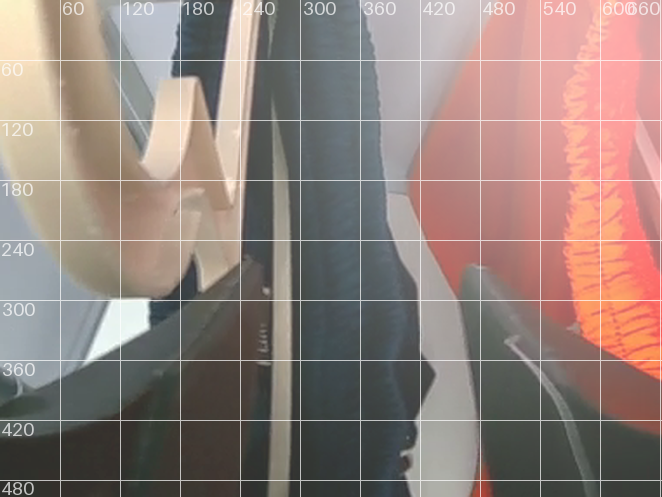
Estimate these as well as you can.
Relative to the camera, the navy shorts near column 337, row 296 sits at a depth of seventeen centimetres.
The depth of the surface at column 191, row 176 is eleven centimetres.
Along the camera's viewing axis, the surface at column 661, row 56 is twenty-four centimetres out.
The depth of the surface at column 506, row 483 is ten centimetres.
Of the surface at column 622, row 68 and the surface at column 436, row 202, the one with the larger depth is the surface at column 436, row 202.
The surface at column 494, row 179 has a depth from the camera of forty-nine centimetres.
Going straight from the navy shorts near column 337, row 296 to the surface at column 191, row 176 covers seven centimetres.
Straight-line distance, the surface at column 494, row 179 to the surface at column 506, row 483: forty centimetres.
